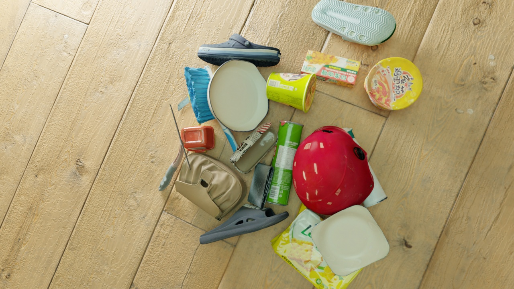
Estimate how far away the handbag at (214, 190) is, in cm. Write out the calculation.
Edge pixels: (182, 162), (239, 202)
True span parallel to the image plane ~ 20.2 cm
Apparent span = sqrt((239 - 182)**2 + (202 - 162)**2) = 70 px
Focal length ~ 370 px
Depth = focal length * true span / apparent span = 370 * 20.2 / 70 = 106.8 cm
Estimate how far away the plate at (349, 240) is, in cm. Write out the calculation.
Edge pixels: (320, 254), (378, 225)
True span parallel to the image plane ~ 16.5 cm
Apparent span = sqrt((378 - 320)**2 + (254 - 225)**2) = 65 px
Depth = focal length * true span / apparent span = 370 * 16.5 / 65 = 93.9 cm
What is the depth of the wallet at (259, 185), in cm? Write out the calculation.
Edge pixels: (265, 164), (255, 206)
True span parallel to the image plane ~ 12.3 cm
Apparent span = sqrt((265 - 255)**2 + (206 - 164)**2) = 43 px
Depth = focal length * true span / apparent span = 370 * 12.3 / 43 = 105.8 cm
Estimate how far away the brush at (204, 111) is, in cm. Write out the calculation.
Edge pixels: (205, 66), (234, 151)
True span parallel to the image plane ~ 25.8 cm
Apparent span = sqrt((234 - 205)**2 + (151 - 66)**2) = 90 px
Depth = focal length * true span / apparent span = 370 * 25.8 / 90 = 106.1 cm
